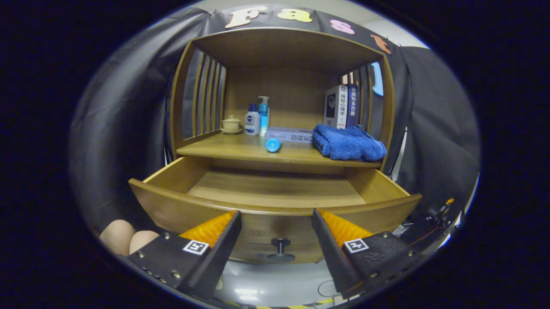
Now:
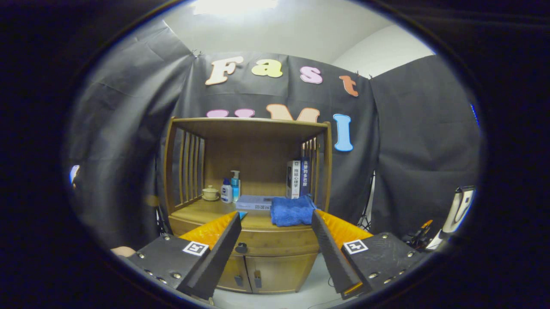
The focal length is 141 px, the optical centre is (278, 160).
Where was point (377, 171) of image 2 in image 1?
[409, 128]
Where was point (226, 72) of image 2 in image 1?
[248, 17]
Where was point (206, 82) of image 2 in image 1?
[226, 26]
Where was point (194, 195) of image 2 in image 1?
[210, 127]
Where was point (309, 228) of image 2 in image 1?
[367, 164]
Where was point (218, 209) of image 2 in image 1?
[241, 142]
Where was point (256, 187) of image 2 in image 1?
[288, 119]
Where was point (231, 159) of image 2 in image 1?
[258, 88]
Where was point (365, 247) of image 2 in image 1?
on the gripper
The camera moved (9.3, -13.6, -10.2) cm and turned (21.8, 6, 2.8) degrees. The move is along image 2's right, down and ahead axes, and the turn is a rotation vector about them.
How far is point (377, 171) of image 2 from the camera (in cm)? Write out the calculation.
Same point in image 1: (409, 128)
Lens distortion: too large to triangulate
Depth: about 93.9 cm
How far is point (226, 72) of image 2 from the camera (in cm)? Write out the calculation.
Same point in image 1: (248, 17)
Lens distortion: too large to triangulate
Depth: about 87.9 cm
